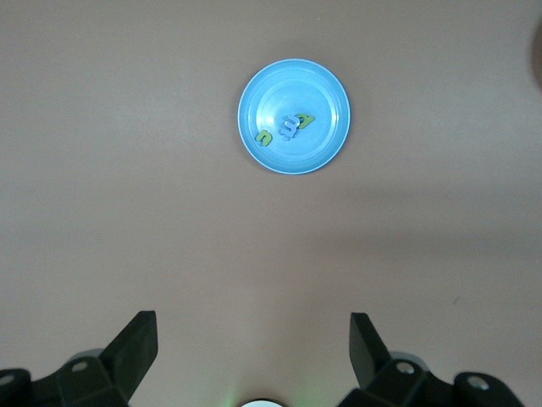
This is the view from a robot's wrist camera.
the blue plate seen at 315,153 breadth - 201 mm
